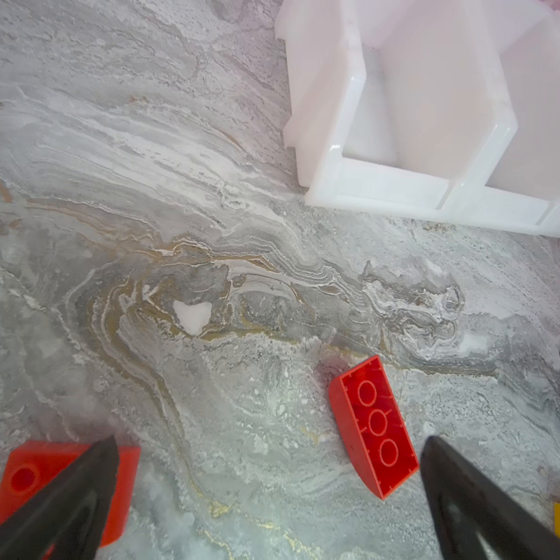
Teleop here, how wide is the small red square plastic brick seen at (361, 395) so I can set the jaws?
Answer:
0.038 m
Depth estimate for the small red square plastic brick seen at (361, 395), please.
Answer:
0.188 m
